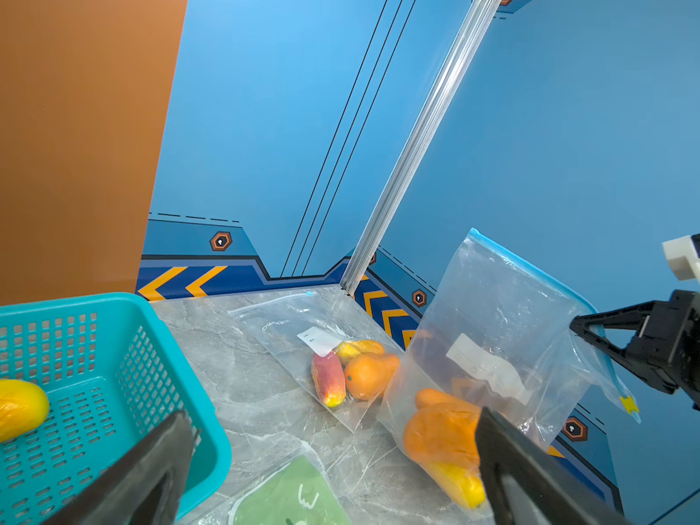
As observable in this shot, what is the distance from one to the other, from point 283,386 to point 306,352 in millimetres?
100

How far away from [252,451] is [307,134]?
1.694ft

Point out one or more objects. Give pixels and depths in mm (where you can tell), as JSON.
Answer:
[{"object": "clear zip-top bag", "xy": [498, 317]}, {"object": "orange-yellow mango", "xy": [439, 436], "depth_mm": 400}]

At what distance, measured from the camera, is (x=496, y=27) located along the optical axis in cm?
68.9

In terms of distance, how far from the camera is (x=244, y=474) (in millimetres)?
366

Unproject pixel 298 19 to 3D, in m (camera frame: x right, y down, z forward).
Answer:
(-0.083, -0.361, 0.457)

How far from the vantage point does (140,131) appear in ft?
1.298

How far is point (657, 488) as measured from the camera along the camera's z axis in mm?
543

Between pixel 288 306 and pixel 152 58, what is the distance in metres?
0.485

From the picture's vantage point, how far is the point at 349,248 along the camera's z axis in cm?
90.0

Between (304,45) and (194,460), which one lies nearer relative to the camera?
(194,460)

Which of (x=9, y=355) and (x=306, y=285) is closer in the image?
(x=9, y=355)

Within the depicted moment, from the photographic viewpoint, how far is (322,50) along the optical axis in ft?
1.674

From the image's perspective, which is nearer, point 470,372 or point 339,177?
point 470,372

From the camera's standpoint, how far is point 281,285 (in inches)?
30.63

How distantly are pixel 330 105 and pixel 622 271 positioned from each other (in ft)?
2.044

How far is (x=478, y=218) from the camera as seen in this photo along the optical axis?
0.725m

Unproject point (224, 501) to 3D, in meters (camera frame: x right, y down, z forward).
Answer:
(-0.144, 0.256, 0.334)
